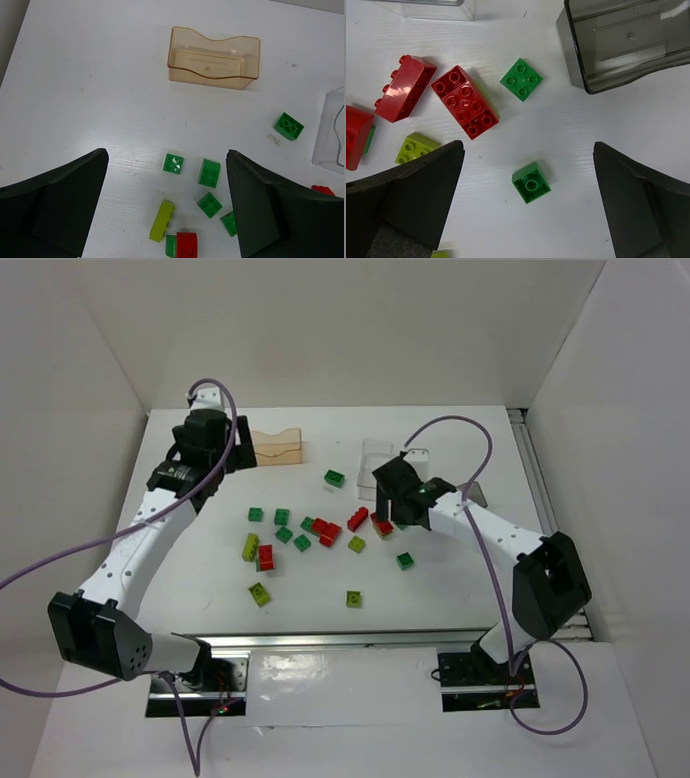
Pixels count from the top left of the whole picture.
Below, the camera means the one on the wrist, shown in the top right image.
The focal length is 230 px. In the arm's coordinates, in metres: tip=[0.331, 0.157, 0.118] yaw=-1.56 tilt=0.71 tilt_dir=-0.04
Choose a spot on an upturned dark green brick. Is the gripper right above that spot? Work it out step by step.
Upturned dark green brick: at (531, 183)
Spot straight below the gripper: (527, 119)
Error right in the picture ≈ 0.004 m
Error up in the picture ≈ -0.069 m
Picture right, in the arm's axes = (cos(yaw), sin(yaw)) = (cos(-1.56), sin(-1.56)) = (0.011, -1.000)
Picture up, in the arm's axes = (-sin(yaw), cos(yaw)) = (1.000, 0.011)
Move = error right * picture right + error up * picture up = 0.004 * (0.011, -1.000) + (-0.069) * (1.000, 0.011) = (-0.069, -0.005) m
Target = tip + move = (0.331, 0.157) + (-0.069, -0.005) = (0.262, 0.152) m
Length of the move = sqrt((-0.069)^2 + (-0.005)^2) = 0.069 m
Lined up (within 0.02 m)? 0.069 >= 0.02, so no
